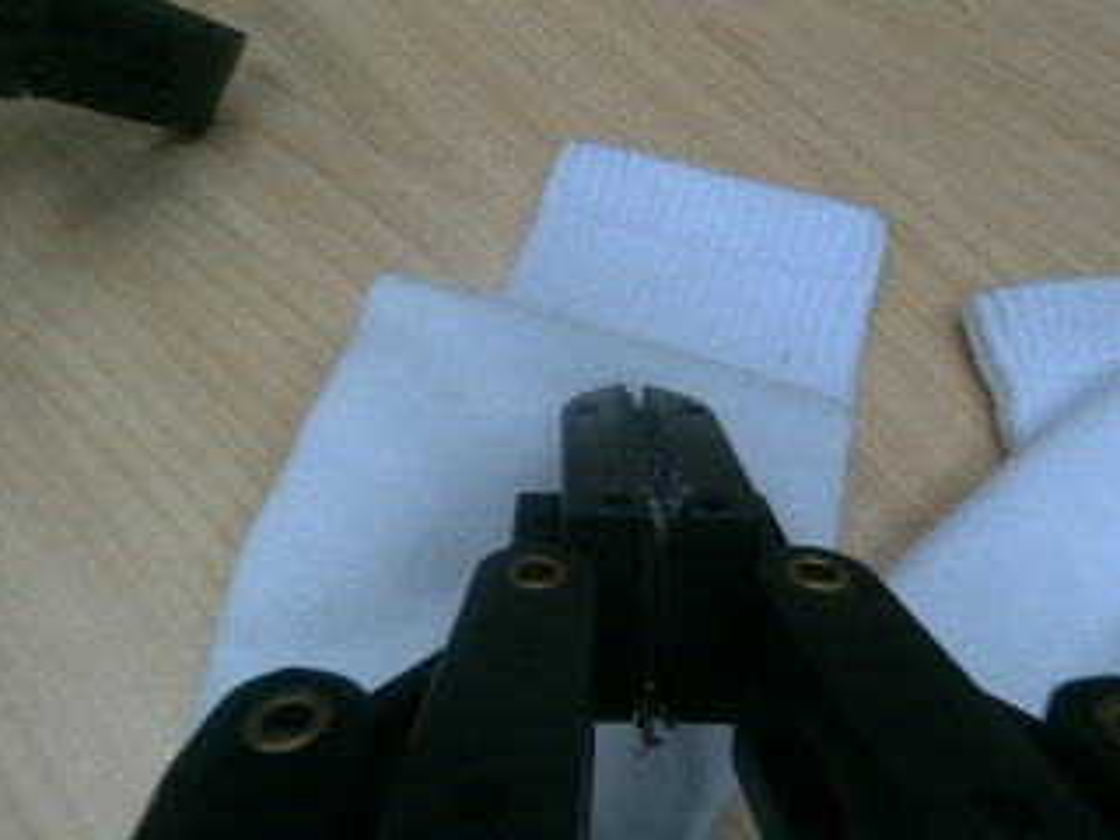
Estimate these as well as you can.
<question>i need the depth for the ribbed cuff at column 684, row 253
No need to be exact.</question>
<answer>Close to 16 centimetres.</answer>
